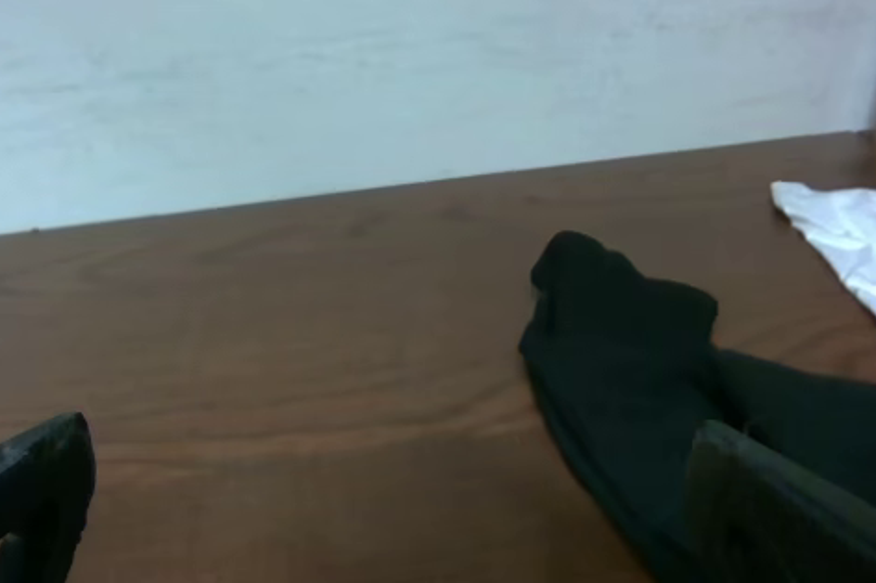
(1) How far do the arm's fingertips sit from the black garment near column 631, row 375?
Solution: about 24.9 centimetres
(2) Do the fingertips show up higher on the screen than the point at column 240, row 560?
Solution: yes
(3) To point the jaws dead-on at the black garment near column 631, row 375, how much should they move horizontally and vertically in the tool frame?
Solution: right: 12.3 centimetres, down: 11.7 centimetres
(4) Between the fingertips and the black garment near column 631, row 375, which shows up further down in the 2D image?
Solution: the fingertips
